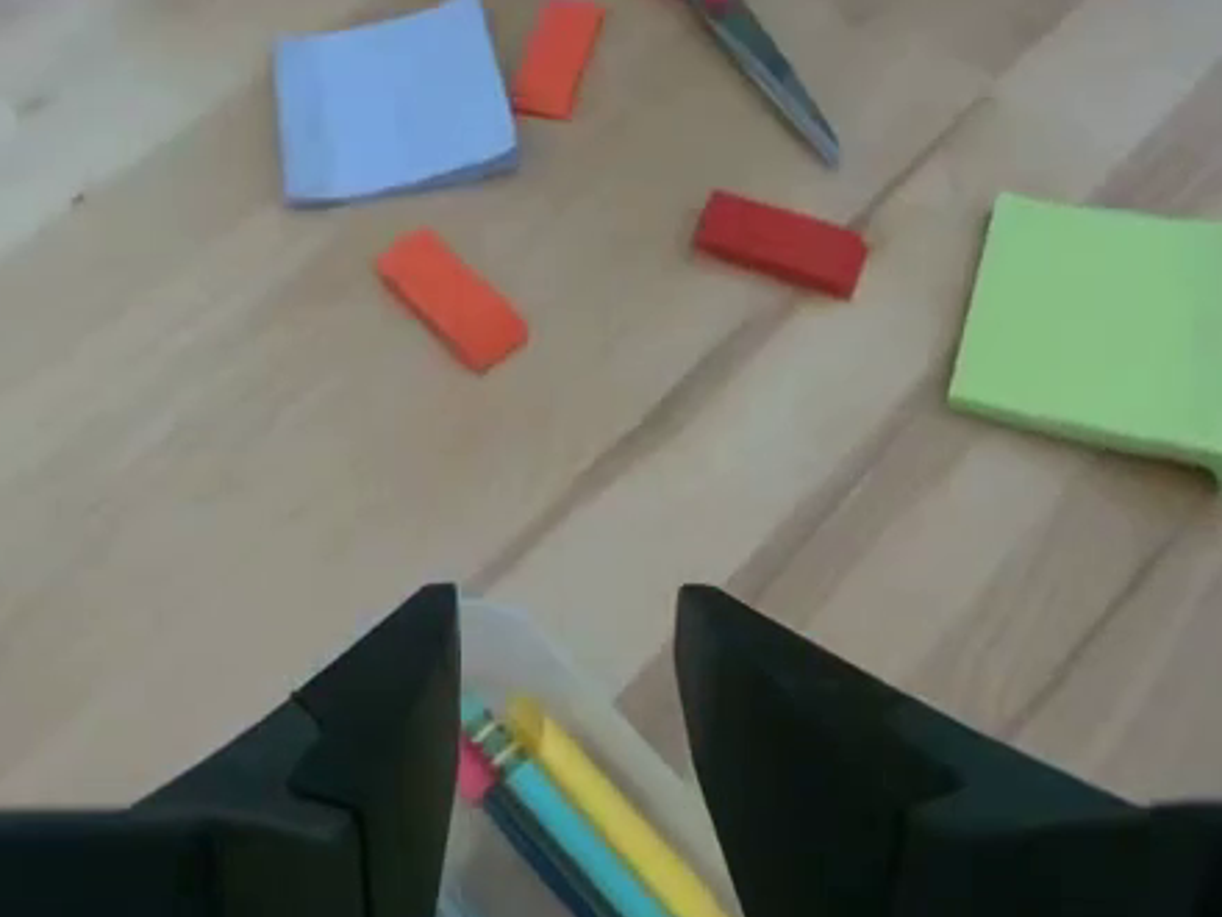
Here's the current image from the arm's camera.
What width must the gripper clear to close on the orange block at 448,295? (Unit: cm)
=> Roughly 2.1 cm.
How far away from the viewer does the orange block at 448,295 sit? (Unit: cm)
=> The camera is 26.4 cm from the orange block at 448,295.
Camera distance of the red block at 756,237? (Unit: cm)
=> 26.6 cm.
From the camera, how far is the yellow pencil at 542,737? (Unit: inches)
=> Maybe 8.1 in.
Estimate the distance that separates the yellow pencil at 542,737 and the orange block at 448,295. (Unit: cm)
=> Just about 12.9 cm.
